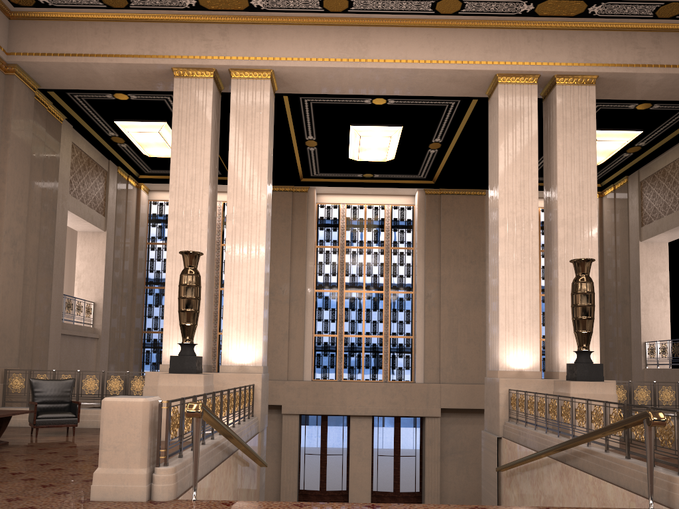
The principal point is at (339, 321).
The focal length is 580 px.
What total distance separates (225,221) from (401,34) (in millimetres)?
8914

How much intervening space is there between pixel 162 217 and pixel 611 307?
13.3 meters

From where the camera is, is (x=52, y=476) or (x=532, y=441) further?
(x=532, y=441)

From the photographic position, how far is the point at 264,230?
10.2 m

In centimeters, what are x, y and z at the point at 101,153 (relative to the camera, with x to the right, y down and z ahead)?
(-598, -423, 1470)

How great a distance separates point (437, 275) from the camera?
1693 centimetres

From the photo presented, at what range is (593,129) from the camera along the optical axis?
10.3 metres

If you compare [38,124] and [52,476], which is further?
[38,124]

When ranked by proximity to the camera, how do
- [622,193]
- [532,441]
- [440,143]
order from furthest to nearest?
[622,193] → [440,143] → [532,441]

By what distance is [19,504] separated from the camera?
4450 mm

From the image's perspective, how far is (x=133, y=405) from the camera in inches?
185

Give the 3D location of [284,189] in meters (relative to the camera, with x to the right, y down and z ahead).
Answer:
(-1.62, -3.87, 17.09)

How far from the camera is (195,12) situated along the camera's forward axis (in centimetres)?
1022

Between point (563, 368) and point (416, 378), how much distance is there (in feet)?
22.9

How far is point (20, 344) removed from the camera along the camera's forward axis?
433 inches

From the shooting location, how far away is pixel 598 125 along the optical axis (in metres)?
12.8

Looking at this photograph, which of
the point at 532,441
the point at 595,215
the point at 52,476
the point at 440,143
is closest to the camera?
the point at 52,476

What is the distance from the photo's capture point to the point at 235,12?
10.2 m

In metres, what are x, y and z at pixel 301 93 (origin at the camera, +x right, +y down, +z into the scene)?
(-0.73, -4.40, 11.26)

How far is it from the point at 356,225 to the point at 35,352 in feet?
31.5

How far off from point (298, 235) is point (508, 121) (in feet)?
26.1

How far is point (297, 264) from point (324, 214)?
1.92 meters

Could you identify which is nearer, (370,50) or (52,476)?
(52,476)
